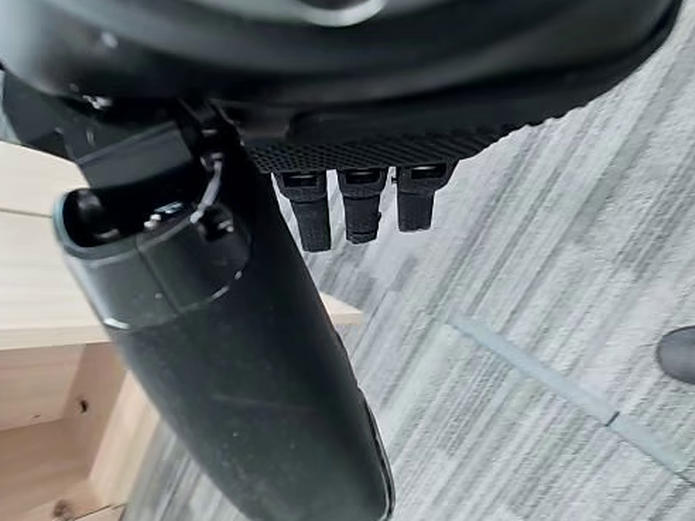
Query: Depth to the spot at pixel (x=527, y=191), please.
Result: 0.596 meters.
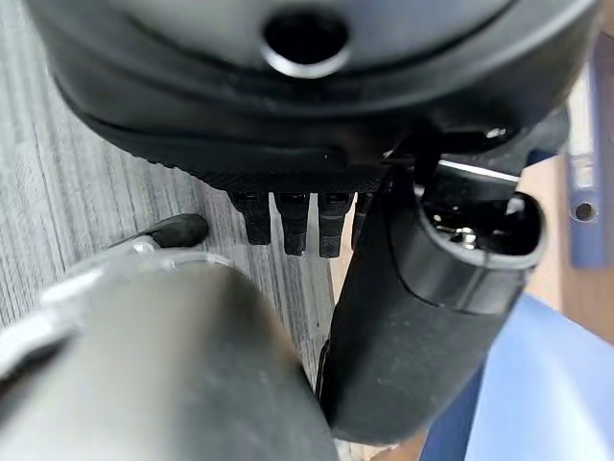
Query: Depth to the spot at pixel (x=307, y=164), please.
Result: 0.064 meters.
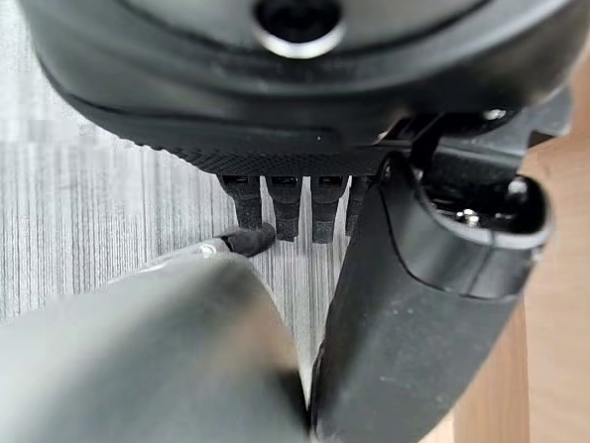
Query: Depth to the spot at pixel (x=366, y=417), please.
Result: 0.068 meters.
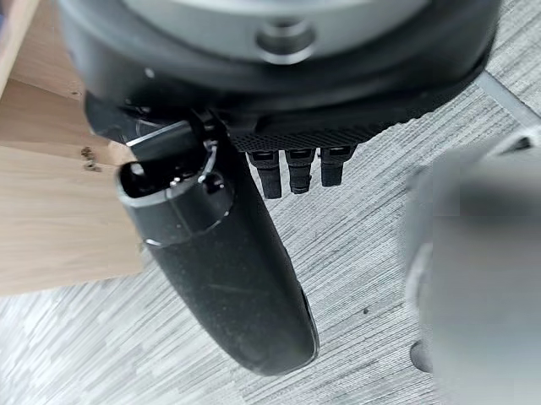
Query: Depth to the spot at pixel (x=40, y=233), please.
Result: 0.694 meters.
